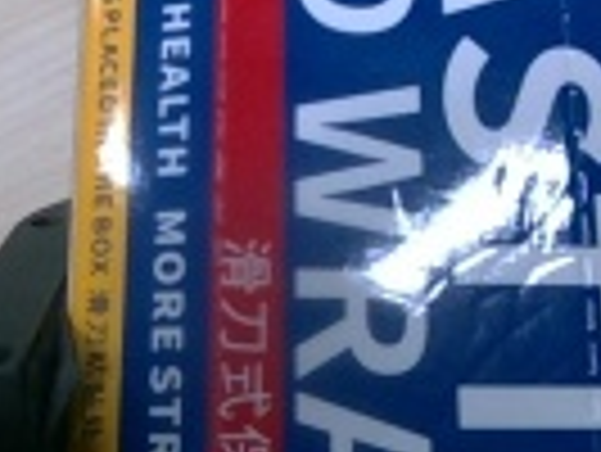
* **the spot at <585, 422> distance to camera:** 8.1 cm
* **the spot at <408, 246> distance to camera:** 8.4 cm
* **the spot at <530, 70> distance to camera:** 8.9 cm
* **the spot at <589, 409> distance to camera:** 8.1 cm
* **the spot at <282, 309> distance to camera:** 8.1 cm
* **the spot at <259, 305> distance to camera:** 8.1 cm
